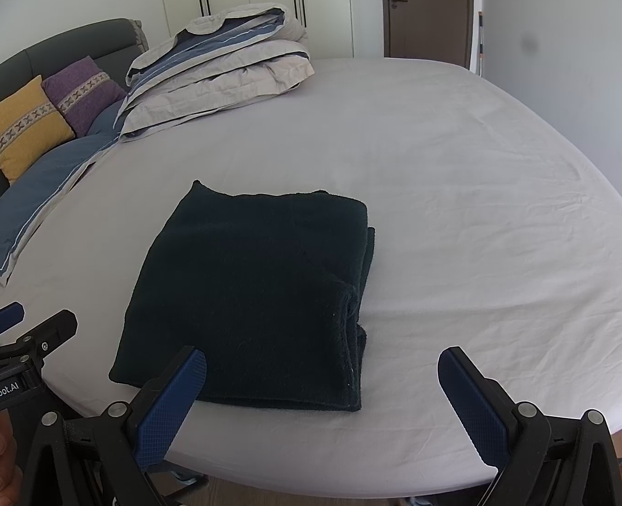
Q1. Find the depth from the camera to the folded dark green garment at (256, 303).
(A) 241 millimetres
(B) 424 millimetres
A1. A

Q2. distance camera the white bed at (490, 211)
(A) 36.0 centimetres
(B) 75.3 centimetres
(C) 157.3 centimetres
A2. A

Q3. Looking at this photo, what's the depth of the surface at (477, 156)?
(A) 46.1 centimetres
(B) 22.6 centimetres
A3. A

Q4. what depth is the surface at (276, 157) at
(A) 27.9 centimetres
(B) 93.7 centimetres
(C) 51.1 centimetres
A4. C

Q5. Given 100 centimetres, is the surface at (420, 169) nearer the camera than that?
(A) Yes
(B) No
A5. A

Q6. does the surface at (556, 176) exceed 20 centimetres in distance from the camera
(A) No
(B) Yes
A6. B

